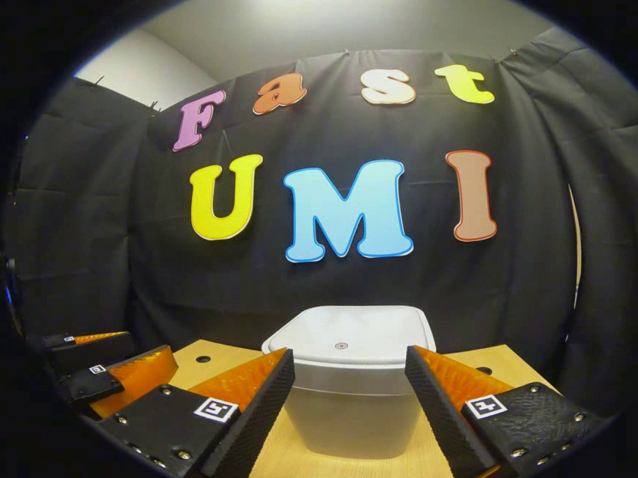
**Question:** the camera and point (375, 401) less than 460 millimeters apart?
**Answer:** Yes.

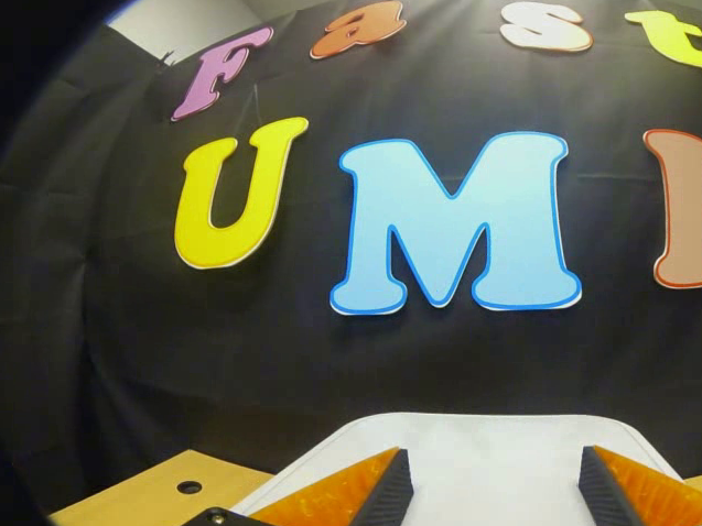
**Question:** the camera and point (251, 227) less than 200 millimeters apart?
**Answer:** No.

